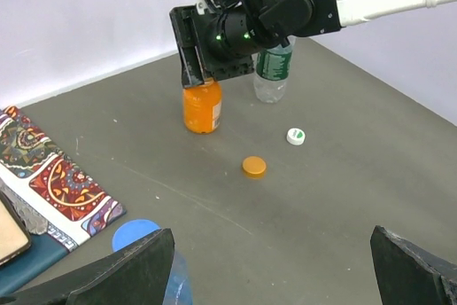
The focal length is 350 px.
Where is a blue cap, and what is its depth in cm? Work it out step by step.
Location: (136, 229)
Opposite edges: (112, 242), (152, 221)
Apparent size = √((152 - 112)² + (242 - 221)²) = 45 px
True size ≈ 2.8 cm
Distance from the camera = focal length × true size / apparent size = 350 × 2.8 / 45 = 21.8 cm
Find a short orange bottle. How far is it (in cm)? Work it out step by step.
Location: (204, 98)
Opposite edges: (183, 106), (220, 106)
Apparent size = 220 - 183 = 37 px
True size ≈ 6.2 cm
Distance from the camera = focal length × true size / apparent size = 350 × 6.2 / 37 = 58.6 cm
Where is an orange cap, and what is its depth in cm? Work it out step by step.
Location: (252, 165)
Opposite edges: (242, 167), (266, 167)
Apparent size = 266 - 242 = 24 px
True size ≈ 3.9 cm
Distance from the camera = focal length × true size / apparent size = 350 × 3.9 / 24 = 56.9 cm
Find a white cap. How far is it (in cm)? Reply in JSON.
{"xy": [296, 136], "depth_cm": 62.6}
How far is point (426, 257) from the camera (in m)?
0.106
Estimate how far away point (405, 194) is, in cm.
59.0
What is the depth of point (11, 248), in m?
0.410
